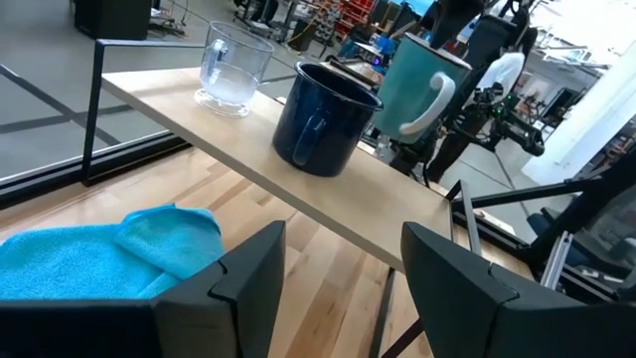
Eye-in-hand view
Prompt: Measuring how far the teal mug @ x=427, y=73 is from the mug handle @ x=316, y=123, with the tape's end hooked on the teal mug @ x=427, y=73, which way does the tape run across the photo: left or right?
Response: Left.

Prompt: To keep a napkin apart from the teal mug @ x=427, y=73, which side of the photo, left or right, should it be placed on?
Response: Left.

